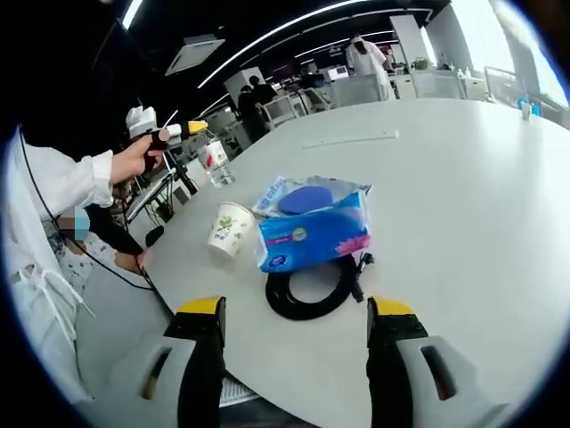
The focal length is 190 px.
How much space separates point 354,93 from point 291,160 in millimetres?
1188

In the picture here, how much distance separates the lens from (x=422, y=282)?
0.150 meters

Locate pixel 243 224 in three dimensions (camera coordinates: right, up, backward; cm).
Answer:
(-8.1, -1.2, -30.1)

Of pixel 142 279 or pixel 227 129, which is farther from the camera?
pixel 227 129

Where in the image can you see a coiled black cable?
(310, 288)

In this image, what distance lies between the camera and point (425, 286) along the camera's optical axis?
145 millimetres

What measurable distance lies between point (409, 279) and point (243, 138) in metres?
4.546

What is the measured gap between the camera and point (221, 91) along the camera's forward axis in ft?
14.329

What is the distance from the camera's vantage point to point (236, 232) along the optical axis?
28.9 cm

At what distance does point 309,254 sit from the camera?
0.648ft

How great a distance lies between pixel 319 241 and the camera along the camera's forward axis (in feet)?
0.675

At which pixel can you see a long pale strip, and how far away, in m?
(348, 137), 0.508 m

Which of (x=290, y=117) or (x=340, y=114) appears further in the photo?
(x=290, y=117)

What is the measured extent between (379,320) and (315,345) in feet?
0.364

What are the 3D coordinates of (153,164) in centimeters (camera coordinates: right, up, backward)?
(-31.4, 11.8, -32.6)

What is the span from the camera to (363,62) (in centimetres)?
166.5

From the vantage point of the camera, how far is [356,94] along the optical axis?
47.50 inches

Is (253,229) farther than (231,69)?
No

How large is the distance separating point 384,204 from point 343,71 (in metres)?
3.398
